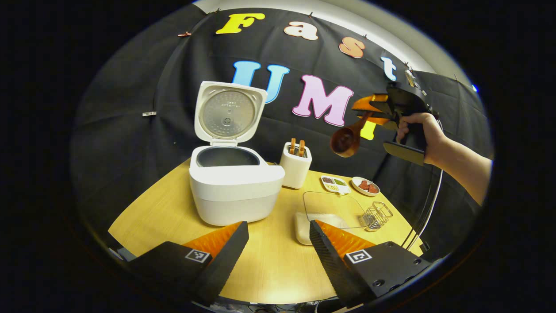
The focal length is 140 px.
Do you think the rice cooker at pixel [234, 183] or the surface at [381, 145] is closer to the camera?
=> the rice cooker at pixel [234, 183]
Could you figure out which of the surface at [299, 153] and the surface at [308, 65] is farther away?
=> the surface at [308, 65]
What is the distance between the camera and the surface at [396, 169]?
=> approx. 716 millimeters
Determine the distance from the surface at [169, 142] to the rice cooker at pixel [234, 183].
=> approx. 819 millimeters
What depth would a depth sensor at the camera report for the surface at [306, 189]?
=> approx. 641 millimeters
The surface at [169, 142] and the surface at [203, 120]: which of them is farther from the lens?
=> the surface at [169, 142]
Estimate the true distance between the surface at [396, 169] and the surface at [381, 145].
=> approx. 281 millimeters
